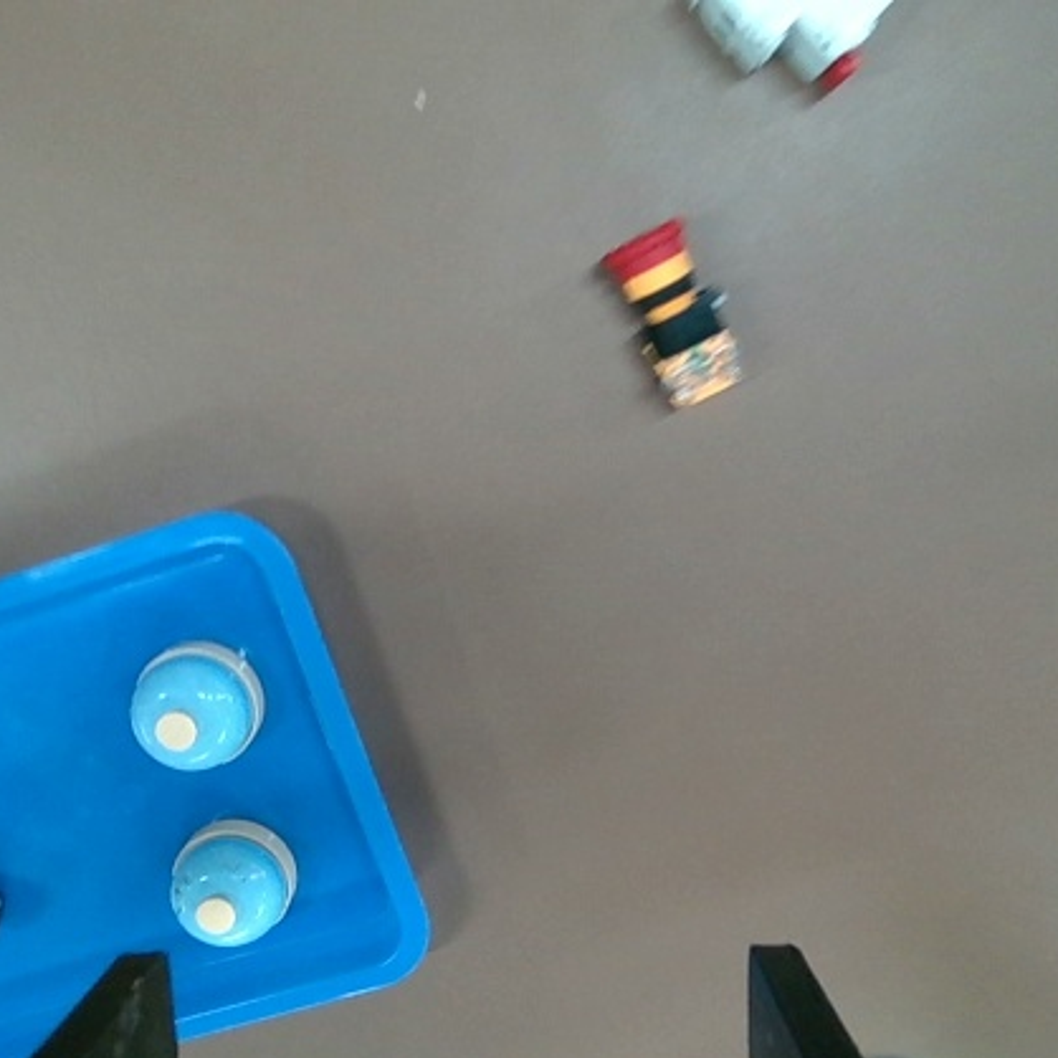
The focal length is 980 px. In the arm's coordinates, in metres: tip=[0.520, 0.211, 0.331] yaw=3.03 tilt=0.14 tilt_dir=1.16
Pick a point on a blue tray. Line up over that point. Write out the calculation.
Blue tray: pixel (31, 798)
Where the gripper would land: (523, 566)
Error right in the picture ~ -0.265 m
Error up in the picture ~ -0.126 m
Picture right, in the arm's axes = (cos(yaw), sin(yaw)) = (cos(3.03), sin(3.03)) = (-0.994, 0.111)
Picture up, in the arm's axes = (-sin(yaw), cos(yaw)) = (-0.111, -0.994)
Move = error right * picture right + error up * picture up = -0.265 * (-0.994, 0.111) + (-0.126) * (-0.111, -0.994) = (0.277, 0.096) m
New position = tip + move = (0.520, 0.211) + (0.277, 0.096) = (0.797, 0.307) m
Length of the move = sqrt(0.277**2 + 0.096**2) = 0.293 m
Lined up before the move (within 0.02 m)? 0.293 >= 0.02, so no
